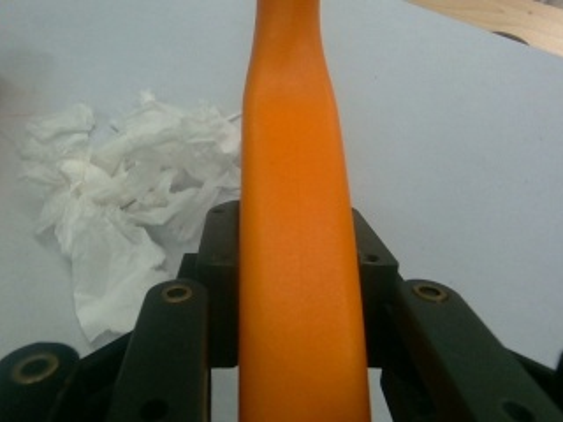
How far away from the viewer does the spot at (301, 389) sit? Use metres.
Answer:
Around 0.065 m.
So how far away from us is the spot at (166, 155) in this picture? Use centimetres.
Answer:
20.4 cm, roughly.
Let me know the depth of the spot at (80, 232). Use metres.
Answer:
Maybe 0.183 m.
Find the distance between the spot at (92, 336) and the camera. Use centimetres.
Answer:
18.2 cm, roughly.
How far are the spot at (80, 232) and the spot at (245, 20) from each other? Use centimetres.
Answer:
Straight line: 22.8 cm.
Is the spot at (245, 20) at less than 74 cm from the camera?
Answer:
yes
